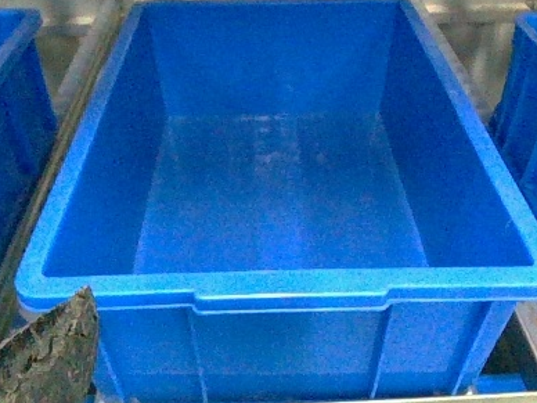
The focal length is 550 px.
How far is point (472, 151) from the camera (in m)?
0.464
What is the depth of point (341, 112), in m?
0.807
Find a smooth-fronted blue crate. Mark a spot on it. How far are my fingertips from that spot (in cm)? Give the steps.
Where the fingertips would meet: pixel (316, 319), depth: about 10.0 cm
Smooth-fronted blue crate: pixel (291, 216), depth: about 65.3 cm
Forward = object depth - fingertip depth = 65.3 - 10.0 = 55.3 cm
Right of the fingertips: about 1.3 cm
Down from the fingertips: about 0.2 cm
Straight-line distance = sqrt(forward^2 + right^2 + down^2) = sqrt(55.3^2 + 1.3^2 + 0.2^2) = 55.3 cm
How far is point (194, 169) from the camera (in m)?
0.721
